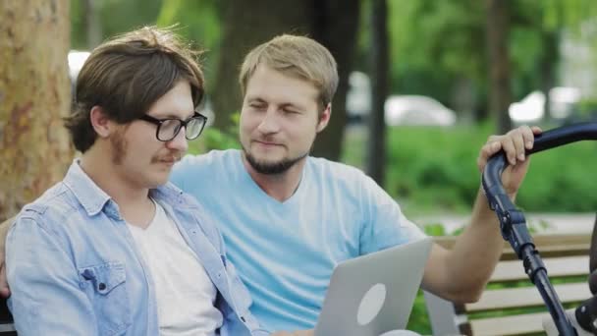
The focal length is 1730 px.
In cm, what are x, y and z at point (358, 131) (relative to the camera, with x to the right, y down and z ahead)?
(163, -99, 4678)

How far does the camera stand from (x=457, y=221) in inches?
843

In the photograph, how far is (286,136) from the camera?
17.5 feet

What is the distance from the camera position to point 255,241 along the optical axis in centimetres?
535

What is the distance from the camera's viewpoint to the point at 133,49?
4.74 meters

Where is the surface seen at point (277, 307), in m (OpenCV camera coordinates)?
(-0.07, 0.43, 5.36)

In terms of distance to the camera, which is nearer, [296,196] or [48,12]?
[296,196]

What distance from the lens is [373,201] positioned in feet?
18.4

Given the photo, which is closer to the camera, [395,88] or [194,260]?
[194,260]

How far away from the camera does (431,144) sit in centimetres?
2998

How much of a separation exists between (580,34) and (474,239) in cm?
1158

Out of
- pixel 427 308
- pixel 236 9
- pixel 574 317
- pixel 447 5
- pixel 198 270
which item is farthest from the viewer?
pixel 447 5

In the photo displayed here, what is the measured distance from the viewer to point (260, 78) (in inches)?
211

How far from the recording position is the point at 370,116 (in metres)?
16.4

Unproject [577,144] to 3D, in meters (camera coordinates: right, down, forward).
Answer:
(4.78, -0.39, 29.60)

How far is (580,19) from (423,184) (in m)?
11.7

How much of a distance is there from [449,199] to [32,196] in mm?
19585

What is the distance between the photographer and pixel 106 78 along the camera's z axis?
15.2 ft

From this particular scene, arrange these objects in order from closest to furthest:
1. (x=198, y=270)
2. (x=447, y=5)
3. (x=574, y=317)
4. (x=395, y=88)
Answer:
(x=574, y=317) < (x=198, y=270) < (x=447, y=5) < (x=395, y=88)

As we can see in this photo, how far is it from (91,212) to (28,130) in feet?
6.98

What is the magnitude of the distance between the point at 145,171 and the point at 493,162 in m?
0.95

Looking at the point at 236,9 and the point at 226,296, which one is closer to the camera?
the point at 226,296

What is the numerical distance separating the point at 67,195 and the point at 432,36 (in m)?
23.4
